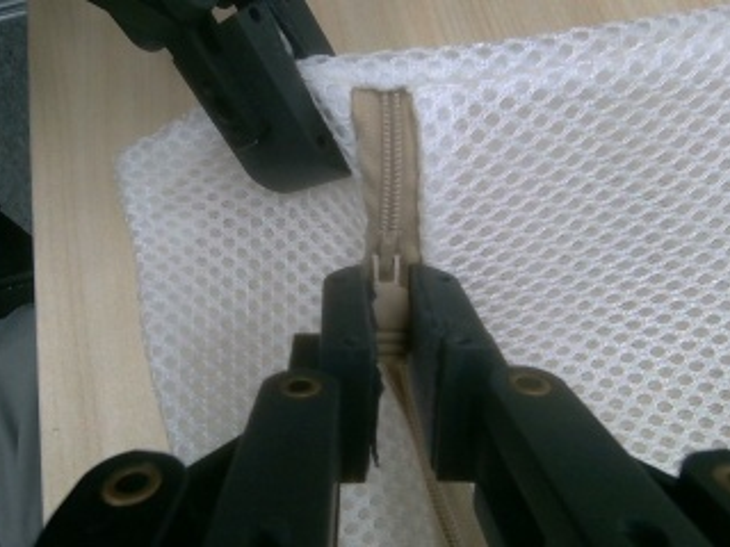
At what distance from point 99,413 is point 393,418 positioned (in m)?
0.09

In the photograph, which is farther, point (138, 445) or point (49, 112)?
point (49, 112)

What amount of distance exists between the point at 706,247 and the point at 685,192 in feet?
0.05

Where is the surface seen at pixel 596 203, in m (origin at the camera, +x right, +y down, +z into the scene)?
(0.059, -0.018, 0.129)

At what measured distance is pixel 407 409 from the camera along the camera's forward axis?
98mm

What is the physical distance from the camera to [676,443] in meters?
0.12

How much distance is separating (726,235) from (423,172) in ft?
0.28

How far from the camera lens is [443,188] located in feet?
0.37

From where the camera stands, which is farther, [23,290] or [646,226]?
[23,290]

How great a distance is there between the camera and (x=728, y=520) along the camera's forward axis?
0.167 feet

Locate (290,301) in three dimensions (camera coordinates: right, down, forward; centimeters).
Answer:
(-1.9, 0.7, 12.8)

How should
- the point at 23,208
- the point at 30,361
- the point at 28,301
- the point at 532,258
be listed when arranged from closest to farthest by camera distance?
1. the point at 532,258
2. the point at 30,361
3. the point at 28,301
4. the point at 23,208

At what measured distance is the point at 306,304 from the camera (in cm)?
12.7

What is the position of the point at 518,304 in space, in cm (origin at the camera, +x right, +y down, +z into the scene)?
(3.8, 0.8, 12.6)

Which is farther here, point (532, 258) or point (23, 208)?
point (23, 208)

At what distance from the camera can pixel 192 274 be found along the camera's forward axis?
0.13 meters

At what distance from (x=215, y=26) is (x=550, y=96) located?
7.9 centimetres

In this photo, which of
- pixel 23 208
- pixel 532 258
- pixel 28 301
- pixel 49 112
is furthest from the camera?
pixel 23 208

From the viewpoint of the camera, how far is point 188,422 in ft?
0.40

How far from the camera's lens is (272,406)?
0.204 ft

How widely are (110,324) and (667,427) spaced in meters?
0.15

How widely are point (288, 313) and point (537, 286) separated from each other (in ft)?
0.21

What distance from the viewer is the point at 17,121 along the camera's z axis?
0.94m
